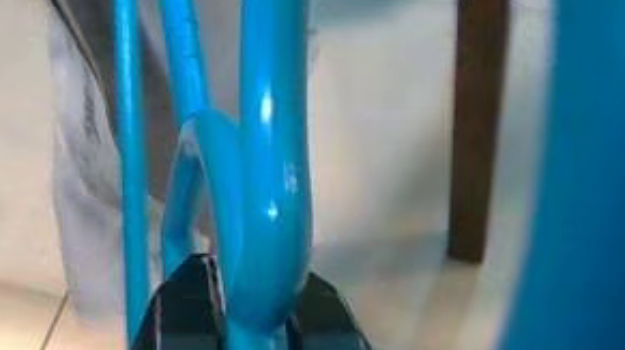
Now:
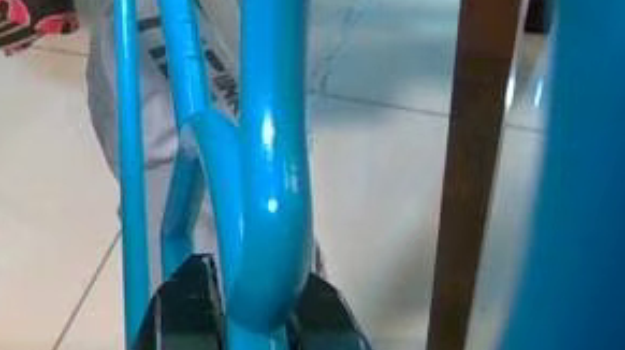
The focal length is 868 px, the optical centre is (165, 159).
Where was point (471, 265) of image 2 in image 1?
[488, 154]
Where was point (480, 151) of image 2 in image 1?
[490, 35]
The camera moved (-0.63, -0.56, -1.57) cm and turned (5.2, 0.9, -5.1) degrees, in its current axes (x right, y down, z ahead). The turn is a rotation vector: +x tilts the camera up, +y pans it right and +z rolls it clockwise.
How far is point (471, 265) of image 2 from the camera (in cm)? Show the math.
Match in image 1: (488, 154)
Lens distortion: small
Corrected for the turn = (488, 154) rotated by (-5.2, -0.9, 5.1) degrees = (470, 261)
Disparity in y = 261 − 265 = -4 px, too small to triangulate
Depth by eye ≈ 76.6 cm
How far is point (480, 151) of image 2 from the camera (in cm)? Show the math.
Match in image 1: (490, 35)
Lens distortion: small
Corrected for the turn = (490, 35) rotated by (-5.2, -0.9, 5.1) degrees = (478, 143)
Disparity in y = 143 − 151 = -8 px, too small to triangulate
Depth by eye ≈ 67.2 cm
